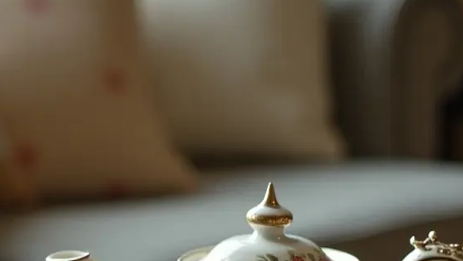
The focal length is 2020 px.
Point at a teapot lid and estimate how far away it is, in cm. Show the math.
Pixel: (268, 253)
Endpoints: (185, 254), (356, 259)
Apparent span = √((356 − 185)² + (259 − 254)²) = 171 px
Physical span ≈ 8.7 cm
Distance from the camera = focal length × physical span / apparent span = 2020 × 8.7 / 171 = 102.8 cm
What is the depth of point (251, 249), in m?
1.039
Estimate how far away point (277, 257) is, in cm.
103.3
